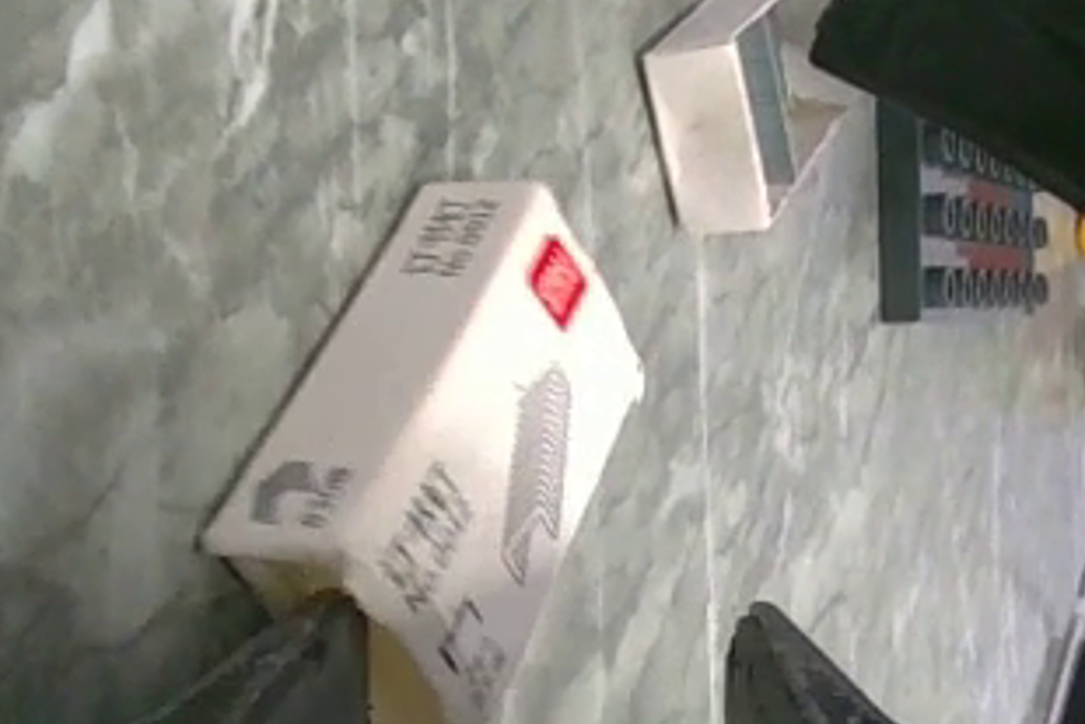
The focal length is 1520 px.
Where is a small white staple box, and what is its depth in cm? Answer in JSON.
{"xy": [418, 480], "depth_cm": 14.1}
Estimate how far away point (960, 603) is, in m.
0.409
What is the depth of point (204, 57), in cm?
13.9
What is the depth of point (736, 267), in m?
0.258
